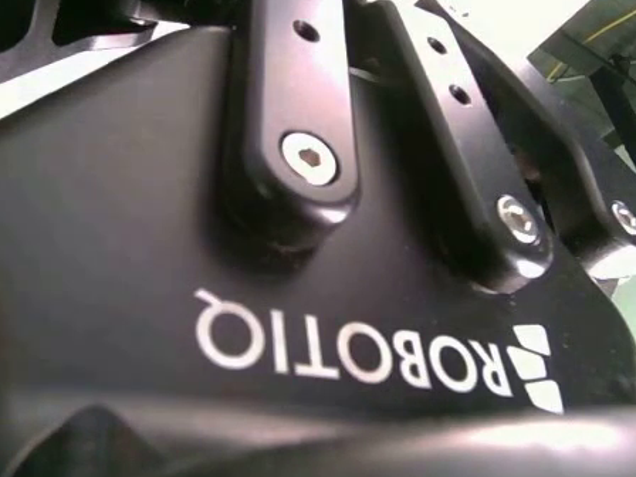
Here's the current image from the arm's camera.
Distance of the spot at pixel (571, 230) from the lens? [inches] 4.5 in.
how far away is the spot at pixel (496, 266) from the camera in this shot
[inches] 3.3 in.
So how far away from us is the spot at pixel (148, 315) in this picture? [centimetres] 6.2 cm.
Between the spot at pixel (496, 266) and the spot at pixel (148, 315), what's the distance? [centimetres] 5.1 cm.
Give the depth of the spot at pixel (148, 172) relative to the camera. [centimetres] 7.2 cm.
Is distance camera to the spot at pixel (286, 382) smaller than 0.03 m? No.
